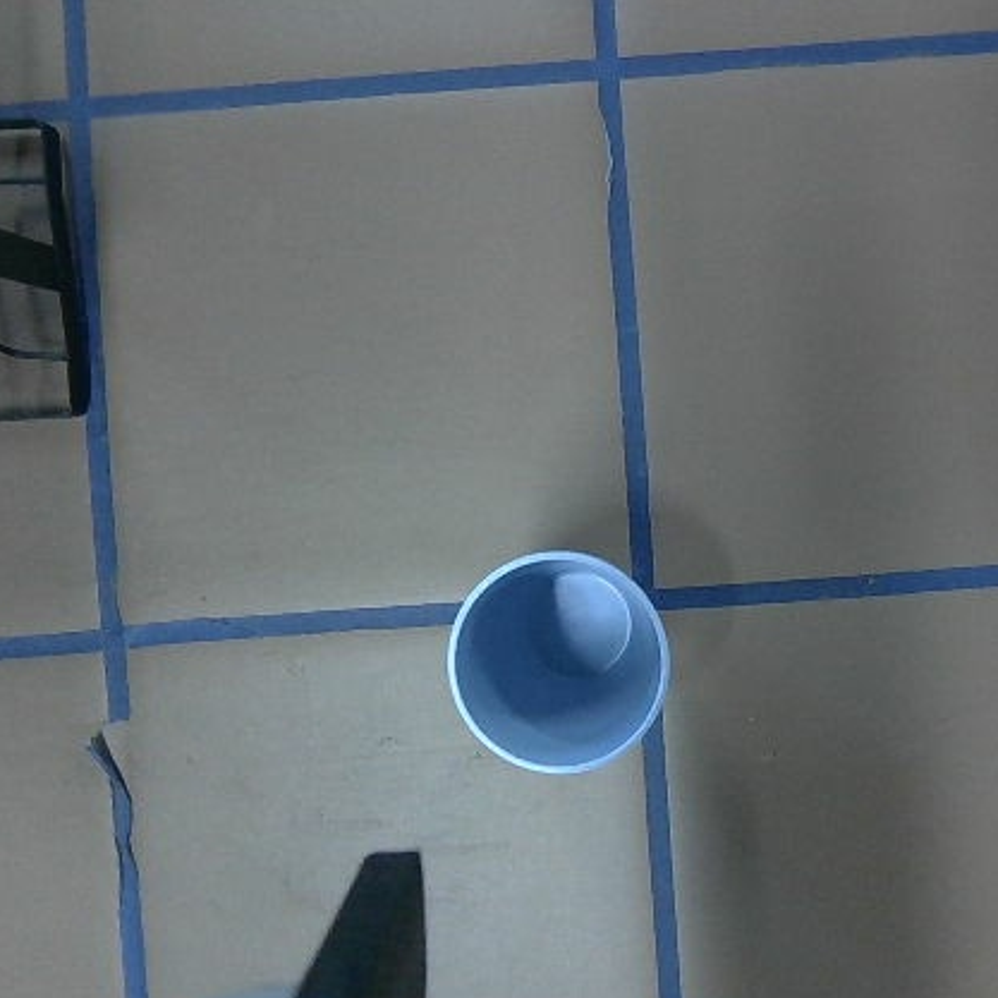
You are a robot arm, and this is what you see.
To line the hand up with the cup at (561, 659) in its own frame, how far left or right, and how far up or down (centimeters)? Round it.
Left: 5 cm, then down: 6 cm
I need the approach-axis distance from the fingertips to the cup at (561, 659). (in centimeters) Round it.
33 cm
